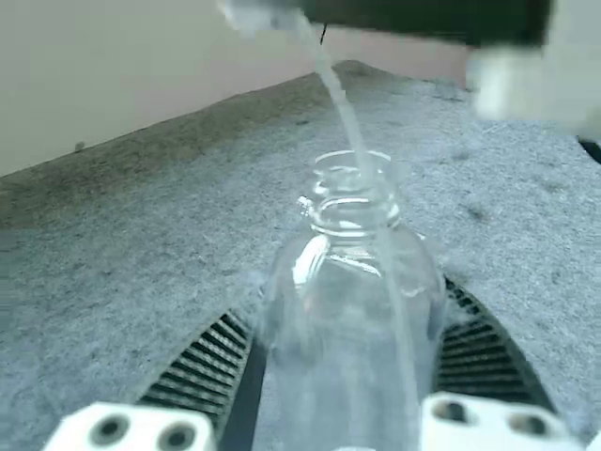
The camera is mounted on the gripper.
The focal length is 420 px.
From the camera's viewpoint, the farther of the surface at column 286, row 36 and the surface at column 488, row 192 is the surface at column 286, row 36.
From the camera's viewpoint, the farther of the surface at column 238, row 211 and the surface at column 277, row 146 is the surface at column 277, row 146.
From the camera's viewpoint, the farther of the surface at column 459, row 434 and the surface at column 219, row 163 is the surface at column 219, row 163.
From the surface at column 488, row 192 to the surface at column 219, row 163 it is 26.6 cm.
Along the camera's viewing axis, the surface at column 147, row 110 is 50.5 cm out.
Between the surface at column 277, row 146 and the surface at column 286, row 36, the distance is 23.7 cm.
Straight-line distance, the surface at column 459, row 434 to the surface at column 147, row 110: 51.1 cm.
